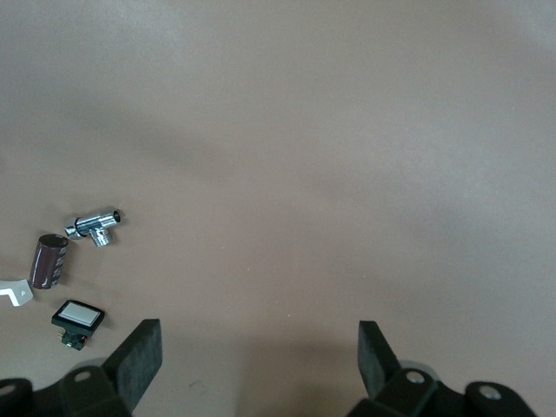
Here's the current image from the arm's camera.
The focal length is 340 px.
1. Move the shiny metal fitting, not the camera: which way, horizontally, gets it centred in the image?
Right.
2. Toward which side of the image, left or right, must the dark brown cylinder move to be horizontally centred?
Right.
